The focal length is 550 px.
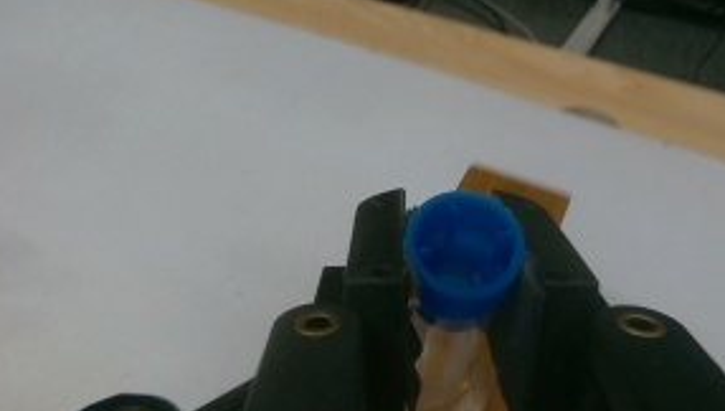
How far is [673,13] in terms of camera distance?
5.158 ft

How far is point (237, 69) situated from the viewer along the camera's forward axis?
0.383 metres

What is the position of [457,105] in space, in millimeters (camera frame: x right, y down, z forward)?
(60, -63, 346)

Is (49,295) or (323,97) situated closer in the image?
(49,295)

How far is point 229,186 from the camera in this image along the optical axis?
30.8 cm

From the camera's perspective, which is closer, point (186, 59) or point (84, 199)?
point (84, 199)

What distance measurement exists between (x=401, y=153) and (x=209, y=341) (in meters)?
0.147

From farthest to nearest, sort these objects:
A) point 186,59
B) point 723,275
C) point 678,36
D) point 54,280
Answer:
point 678,36 > point 186,59 > point 54,280 > point 723,275

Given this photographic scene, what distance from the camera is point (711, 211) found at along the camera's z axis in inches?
10.86

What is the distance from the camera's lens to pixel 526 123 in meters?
0.330

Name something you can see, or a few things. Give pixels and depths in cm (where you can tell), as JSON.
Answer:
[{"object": "blue-capped test tube", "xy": [465, 252], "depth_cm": 8.8}, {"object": "wooden rack", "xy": [543, 199]}]

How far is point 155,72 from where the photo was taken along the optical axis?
0.386m

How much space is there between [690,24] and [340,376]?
1.829 meters

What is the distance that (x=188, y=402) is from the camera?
225 mm

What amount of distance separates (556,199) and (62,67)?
1.193 ft

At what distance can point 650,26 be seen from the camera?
5.021ft

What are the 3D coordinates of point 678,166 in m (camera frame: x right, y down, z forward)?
(0.178, -0.022, 0.300)

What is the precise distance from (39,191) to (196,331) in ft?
0.455
